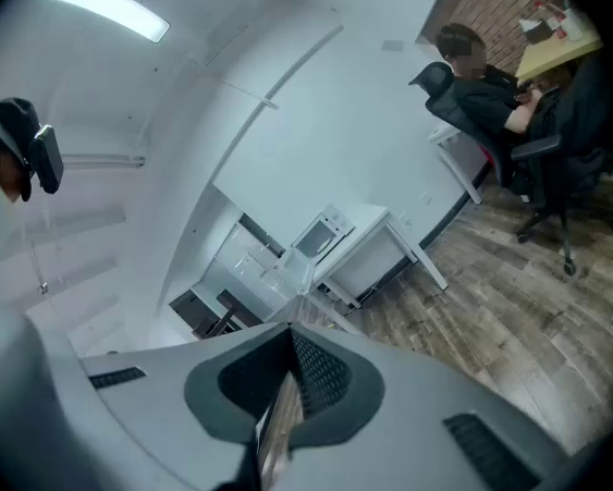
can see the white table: Y
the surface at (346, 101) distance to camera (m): 1.24
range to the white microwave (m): 1.27
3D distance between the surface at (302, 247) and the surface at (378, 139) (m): 1.22
